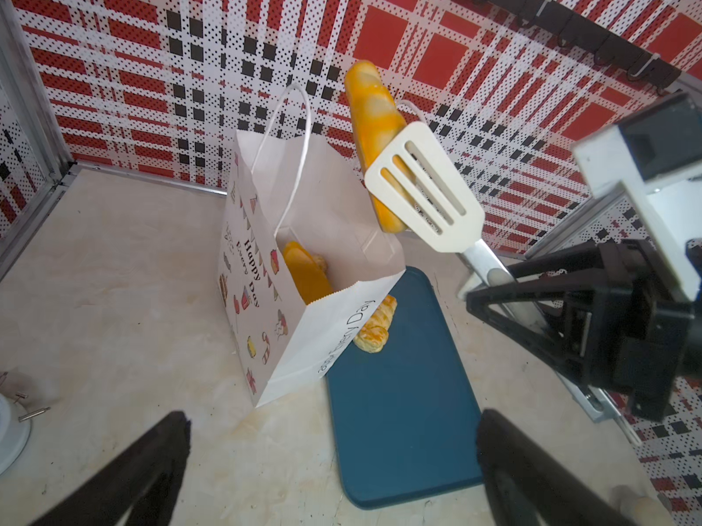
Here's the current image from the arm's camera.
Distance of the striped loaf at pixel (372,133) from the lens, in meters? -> 0.214 meters.
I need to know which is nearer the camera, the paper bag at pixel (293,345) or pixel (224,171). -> The paper bag at pixel (293,345).
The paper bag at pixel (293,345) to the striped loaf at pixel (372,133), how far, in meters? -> 0.184 meters.
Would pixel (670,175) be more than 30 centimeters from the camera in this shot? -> No.
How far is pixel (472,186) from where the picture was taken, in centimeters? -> 75.3 centimeters.
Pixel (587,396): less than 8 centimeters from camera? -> No.
